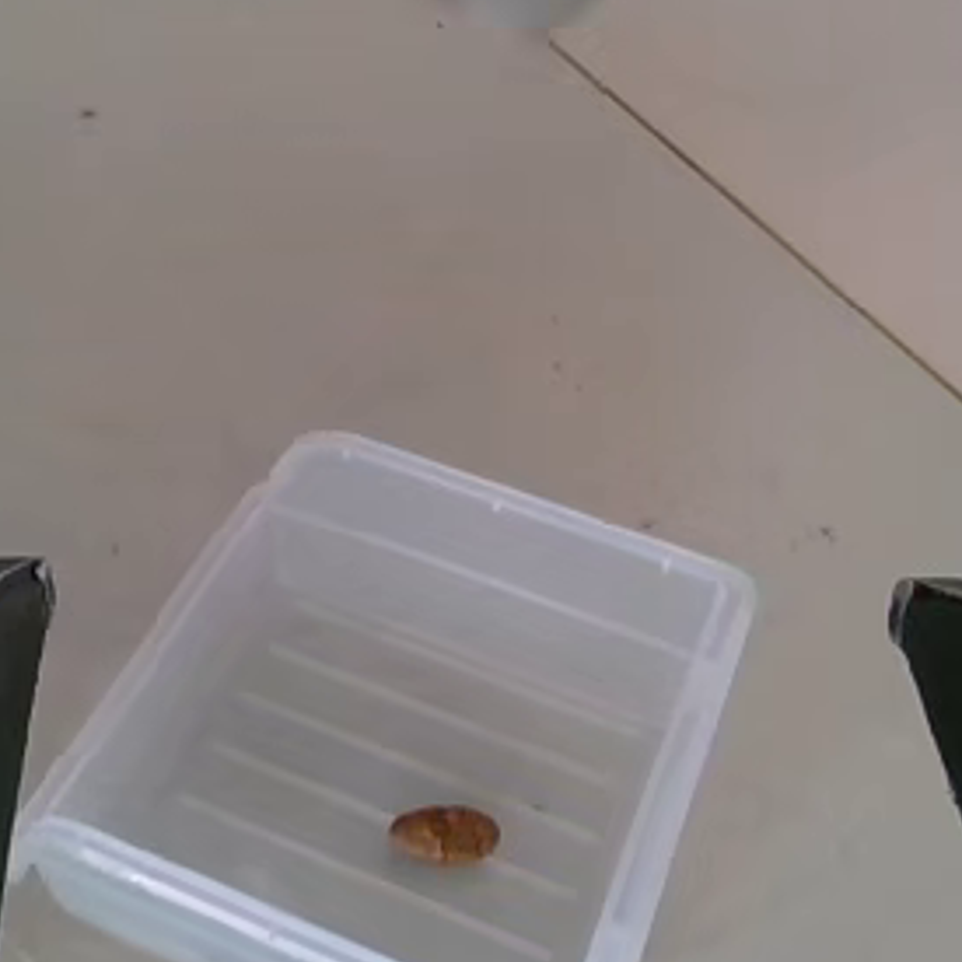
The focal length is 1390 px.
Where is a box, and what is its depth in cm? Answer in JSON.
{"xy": [400, 634], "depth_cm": 30.0}
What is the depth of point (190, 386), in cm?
34.6
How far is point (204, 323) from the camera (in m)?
0.361
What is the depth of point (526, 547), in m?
0.277
